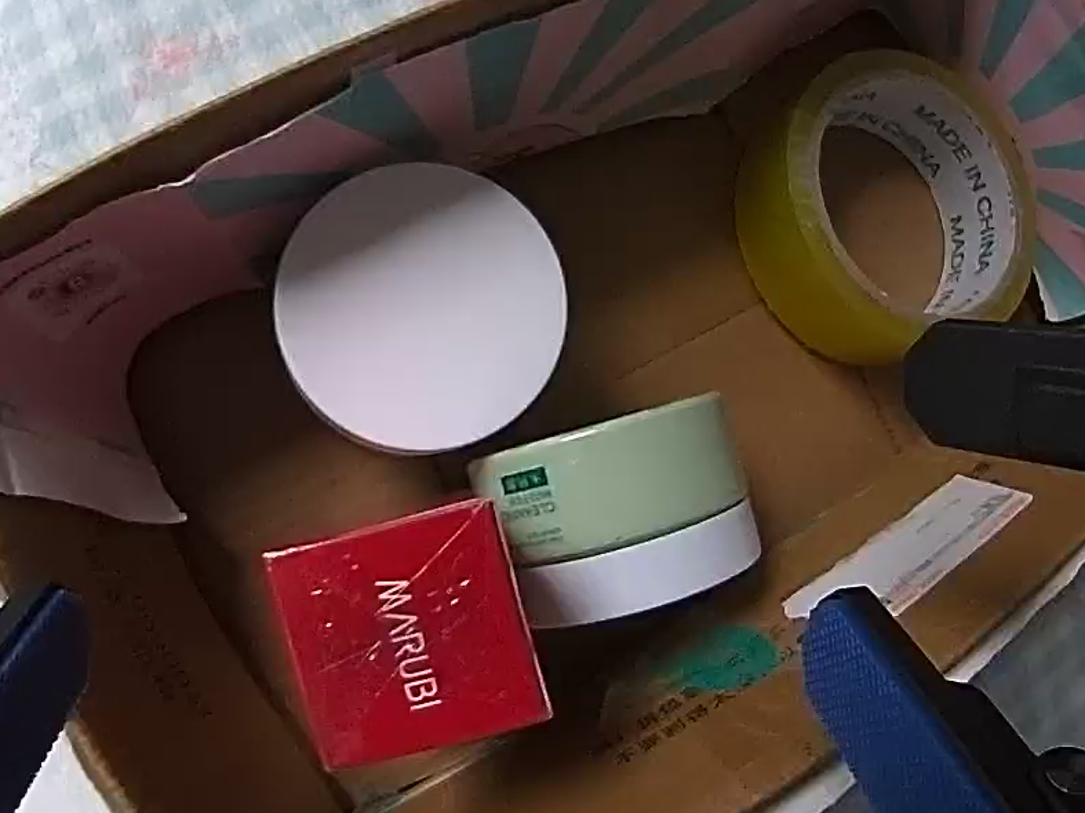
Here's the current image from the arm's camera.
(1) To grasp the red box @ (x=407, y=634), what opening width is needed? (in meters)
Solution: 0.040 m.
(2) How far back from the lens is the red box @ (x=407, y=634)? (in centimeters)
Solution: 13.7 cm.
